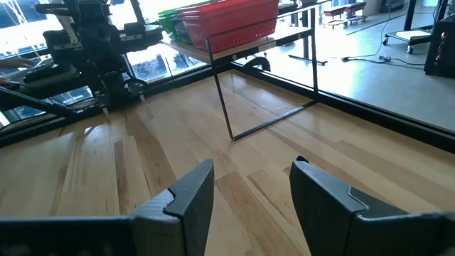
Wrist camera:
Give the vertical distance between the gripper's pointing direction and the red basket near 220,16 in the hand-mounted camera view. I need it in metres. Answer in a sentence.
Answer:
Measured in the wrist cam image, the red basket's vertical distance from the end effector's aim line is 0.091 m up.
Estimate the camera's range to the red basket. I need it in metres. Answer in a sentence.
Answer:
The camera is separated from the red basket by 0.346 m.
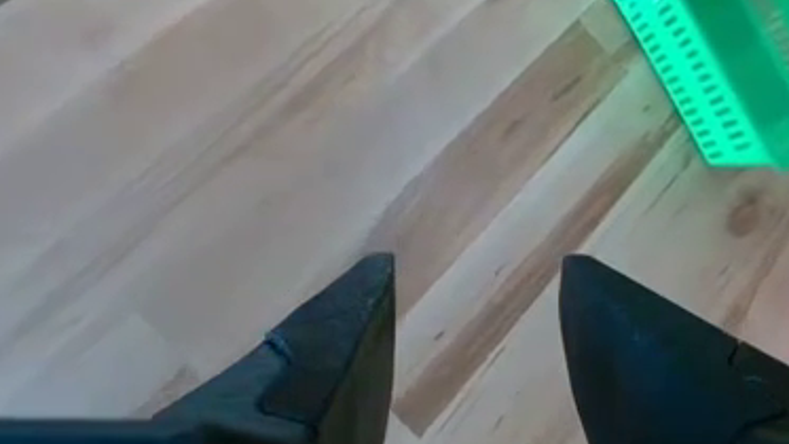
Estimate the camera's range to the bright green basket near 773,68. I need it in metres. Answer in a sentence.
Answer:
The camera is separated from the bright green basket near 773,68 by 0.444 m.
